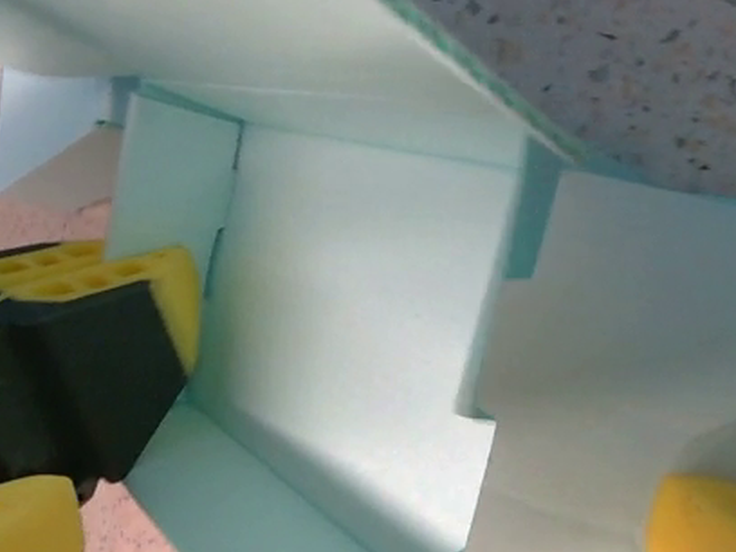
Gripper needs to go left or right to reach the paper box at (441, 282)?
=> right
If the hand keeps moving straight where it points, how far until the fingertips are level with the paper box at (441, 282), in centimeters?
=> 7.3
